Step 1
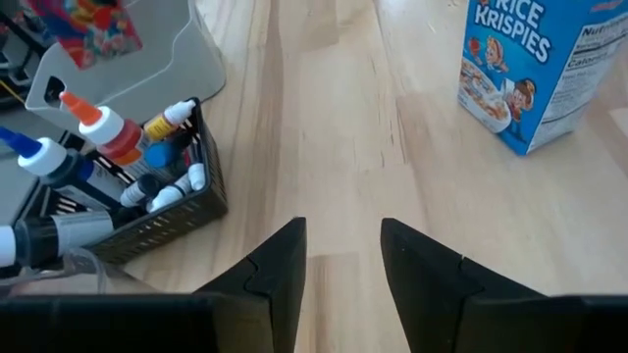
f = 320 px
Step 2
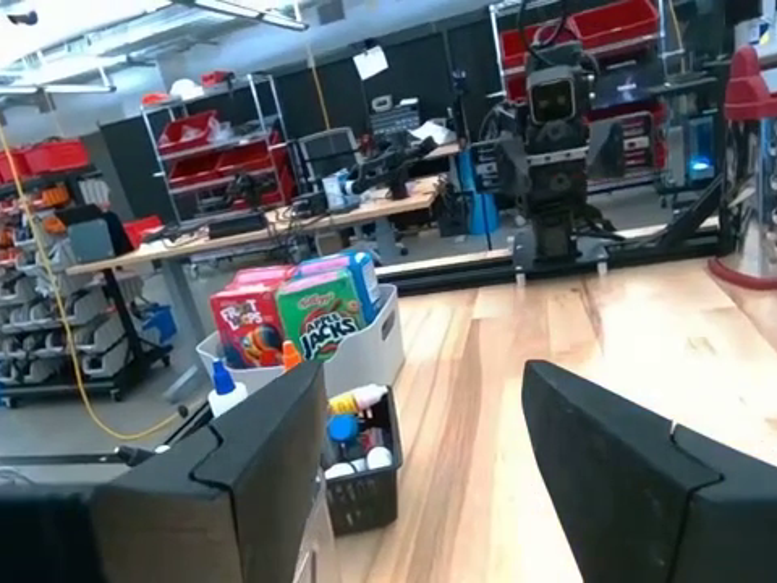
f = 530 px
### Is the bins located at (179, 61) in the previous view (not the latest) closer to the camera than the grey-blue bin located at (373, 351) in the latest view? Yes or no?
yes

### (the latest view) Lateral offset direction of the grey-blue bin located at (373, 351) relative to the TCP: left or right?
left

